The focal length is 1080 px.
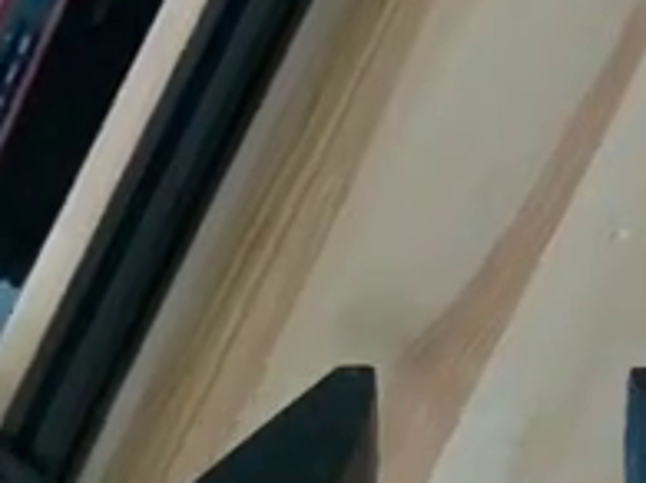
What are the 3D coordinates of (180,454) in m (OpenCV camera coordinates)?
(-0.041, 0.062, 0.319)

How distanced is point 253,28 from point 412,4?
1.81 inches

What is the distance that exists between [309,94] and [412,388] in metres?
0.091

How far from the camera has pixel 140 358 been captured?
1.069 ft

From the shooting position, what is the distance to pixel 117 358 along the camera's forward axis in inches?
12.71

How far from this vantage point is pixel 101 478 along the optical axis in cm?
32.7

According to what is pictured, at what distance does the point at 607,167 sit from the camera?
0.281 meters

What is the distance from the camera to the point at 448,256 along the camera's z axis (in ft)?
0.966

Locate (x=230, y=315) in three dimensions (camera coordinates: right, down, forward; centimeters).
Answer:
(-2.6, 2.2, 31.8)

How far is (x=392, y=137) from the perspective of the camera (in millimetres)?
305

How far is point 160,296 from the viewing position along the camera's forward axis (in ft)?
1.062

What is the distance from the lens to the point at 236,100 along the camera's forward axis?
0.316m

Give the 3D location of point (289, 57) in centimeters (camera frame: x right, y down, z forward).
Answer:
(-0.9, -5.5, 31.9)

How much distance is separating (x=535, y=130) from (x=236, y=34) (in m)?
0.089

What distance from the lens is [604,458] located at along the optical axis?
0.895 feet

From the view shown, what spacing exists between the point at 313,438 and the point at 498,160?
0.702 ft
